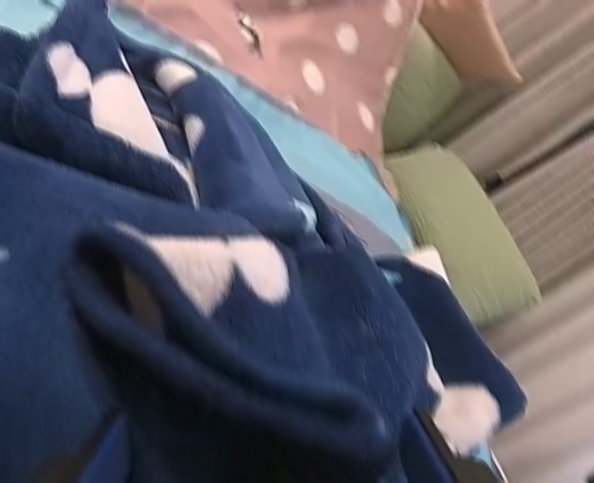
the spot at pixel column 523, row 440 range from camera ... 113.1 centimeters
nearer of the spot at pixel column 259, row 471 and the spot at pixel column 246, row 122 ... the spot at pixel column 259, row 471
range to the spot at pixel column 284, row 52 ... 83.0 centimeters
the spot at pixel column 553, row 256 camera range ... 120.3 centimeters
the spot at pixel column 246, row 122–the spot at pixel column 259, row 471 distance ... 23.3 centimeters
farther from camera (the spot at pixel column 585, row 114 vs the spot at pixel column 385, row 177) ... the spot at pixel column 585, row 114
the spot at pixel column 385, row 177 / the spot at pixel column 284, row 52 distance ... 37.7 centimeters
